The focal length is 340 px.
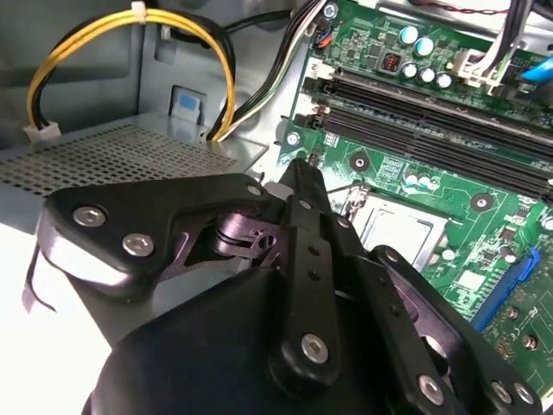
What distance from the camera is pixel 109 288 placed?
0.07 m

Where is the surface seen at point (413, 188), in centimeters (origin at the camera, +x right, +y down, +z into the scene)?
(8.4, -1.0, 20.8)

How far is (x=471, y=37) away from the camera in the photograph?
17.2 cm

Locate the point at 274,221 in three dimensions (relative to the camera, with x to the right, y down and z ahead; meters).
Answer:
(0.000, 0.006, 0.117)

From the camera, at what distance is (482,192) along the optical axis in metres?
0.20

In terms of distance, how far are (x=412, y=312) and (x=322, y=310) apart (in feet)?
0.17

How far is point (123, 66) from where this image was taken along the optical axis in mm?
215

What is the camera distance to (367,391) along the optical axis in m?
0.07

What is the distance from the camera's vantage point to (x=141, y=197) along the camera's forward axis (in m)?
0.08

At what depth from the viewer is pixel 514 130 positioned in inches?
6.69

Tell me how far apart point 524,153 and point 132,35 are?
0.24 metres

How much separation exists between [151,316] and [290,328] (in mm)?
28

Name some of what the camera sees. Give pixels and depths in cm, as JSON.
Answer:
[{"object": "power box", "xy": [104, 161], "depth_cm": 15.5}, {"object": "green board", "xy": [450, 146], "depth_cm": 18.8}]

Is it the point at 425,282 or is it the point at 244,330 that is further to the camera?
the point at 425,282

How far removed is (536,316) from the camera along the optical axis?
180 mm

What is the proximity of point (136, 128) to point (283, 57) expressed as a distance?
0.10 m

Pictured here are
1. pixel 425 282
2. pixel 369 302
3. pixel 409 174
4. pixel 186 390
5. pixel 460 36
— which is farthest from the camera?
pixel 409 174

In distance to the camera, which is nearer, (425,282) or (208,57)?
(425,282)
